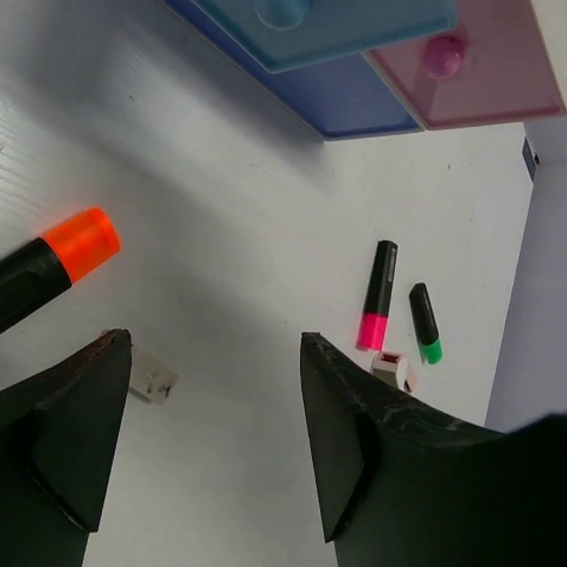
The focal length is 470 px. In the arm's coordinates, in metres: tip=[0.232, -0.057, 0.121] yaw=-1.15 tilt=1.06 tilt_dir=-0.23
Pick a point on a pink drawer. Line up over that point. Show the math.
Pink drawer: at (477, 71)
Going straight down, the gripper lands at: (51, 305)
Error right in the image ≈ 0.173 m
Error up in the image ≈ 0.121 m
Image right, in the arm's axes = (cos(yaw), sin(yaw)) = (cos(-1.15), sin(-1.15)) = (0.408, -0.913)
Image up, in the arm's axes = (-sin(yaw), cos(yaw)) = (0.913, 0.408)
Move = error right × image right + error up × image up = 0.173 × (0.408, -0.913) + 0.121 × (0.913, 0.408) = (0.181, -0.109) m
Target = tip + move = (0.232, -0.057) + (0.181, -0.109) = (0.413, -0.166) m
Distance to move = √(0.181² + (-0.109)²) = 0.211 m
Lined up before moving (within 0.02 m)? 0.211 ≥ 0.02, so no
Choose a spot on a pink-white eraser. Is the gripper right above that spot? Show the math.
Pink-white eraser: at (394, 369)
Going straight down, the gripper lands at: (51, 305)
Error right in the image ≈ 0.326 m
Error up in the image ≈ -0.096 m
Image right, in the arm's axes = (cos(yaw), sin(yaw)) = (cos(-1.15), sin(-1.15)) = (0.408, -0.913)
Image up, in the arm's axes = (-sin(yaw), cos(yaw)) = (0.913, 0.408)
Move = error right × image right + error up × image up = 0.326 × (0.408, -0.913) + (-0.096) × (0.913, 0.408) = (0.045, -0.337) m
Target = tip + move = (0.232, -0.057) + (0.045, -0.337) = (0.277, -0.394) m
Distance to move = √(0.045² + (-0.337)²) = 0.340 m
Lined up (within 0.02 m)? 0.340 ≥ 0.02, so no
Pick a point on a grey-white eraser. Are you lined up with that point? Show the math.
Grey-white eraser: at (151, 377)
Going straight down, the gripper lands at: (51, 305)
Error right in the image ≈ 0.052 m
Error up in the image ≈ -0.045 m
Image right, in the arm's axes = (cos(yaw), sin(yaw)) = (cos(-1.15), sin(-1.15)) = (0.408, -0.913)
Image up, in the arm's axes = (-sin(yaw), cos(yaw)) = (0.913, 0.408)
Move = error right × image right + error up × image up = 0.052 × (0.408, -0.913) + (-0.045) × (0.913, 0.408) = (-0.020, -0.066) m
Target = tip + move = (0.232, -0.057) + (-0.020, -0.066) = (0.212, -0.123) m
Distance to move = √((-0.020)² + (-0.066)²) = 0.069 m
Lined up (within 0.02 m)? 0.069 ≥ 0.02, so no
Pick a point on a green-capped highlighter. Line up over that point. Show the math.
Green-capped highlighter: at (426, 324)
Going straight down, the gripper lands at: (51, 305)
Error right in the image ≈ 0.427 m
Error up in the image ≈ -0.066 m
Image right, in the arm's axes = (cos(yaw), sin(yaw)) = (cos(-1.15), sin(-1.15)) = (0.408, -0.913)
Image up, in the arm's axes = (-sin(yaw), cos(yaw)) = (0.913, 0.408)
Move = error right × image right + error up × image up = 0.427 × (0.408, -0.913) + (-0.066) × (0.913, 0.408) = (0.114, -0.417) m
Target = tip + move = (0.232, -0.057) + (0.114, -0.417) = (0.346, -0.474) m
Distance to move = √(0.114² + (-0.417)²) = 0.432 m
Lined up before moving (within 0.02 m)? 0.432 ≥ 0.02, so no
